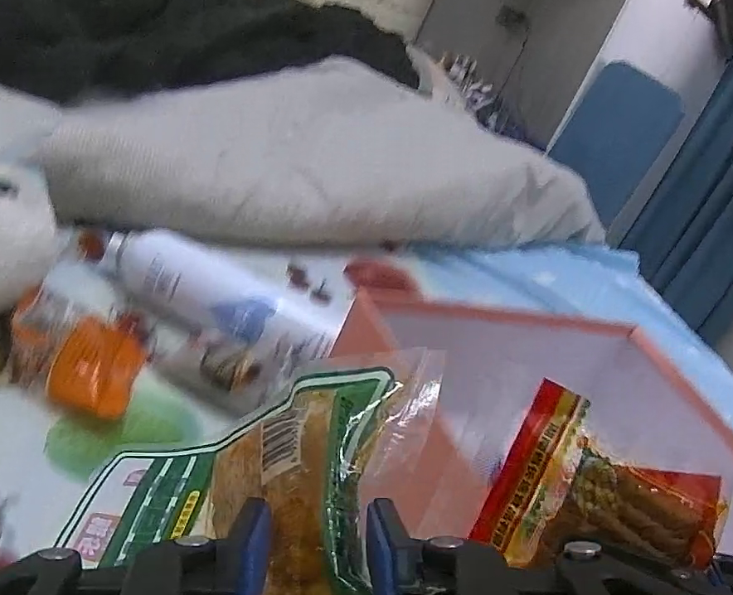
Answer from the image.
Please tell me whether the surface at (666, 27) or the surface at (399, 263) is farther from the camera.
surface at (666, 27)
Can you measure the surface at (337, 577) to the surface at (666, 27) (cm)? Digits only.
232.6
Camera-wise, the surface at (585, 577) or the surface at (309, 560), which is closer?
surface at (585, 577)
What distance is the surface at (476, 420) from the camera at (cm)? Digits only.
54.7
Estimate depth: the surface at (337, 577). In cm, please. Digits only.
13.0
Find the depth of the surface at (490, 66). In cm, please. Digits only.
222.8
How far from the surface at (585, 577) is the surface at (399, 263) (cm)? Digits only.
64.9
